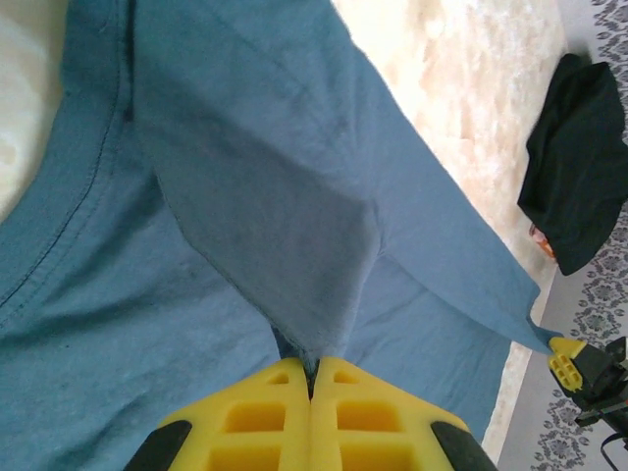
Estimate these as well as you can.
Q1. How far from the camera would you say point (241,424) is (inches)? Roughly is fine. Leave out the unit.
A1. 3

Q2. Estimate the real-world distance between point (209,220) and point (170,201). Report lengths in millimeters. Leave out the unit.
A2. 19

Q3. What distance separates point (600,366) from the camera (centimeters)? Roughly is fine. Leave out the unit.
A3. 47

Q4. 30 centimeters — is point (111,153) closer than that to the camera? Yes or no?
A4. yes

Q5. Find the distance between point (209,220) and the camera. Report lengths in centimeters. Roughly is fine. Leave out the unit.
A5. 18

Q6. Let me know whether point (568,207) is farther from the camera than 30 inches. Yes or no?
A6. no

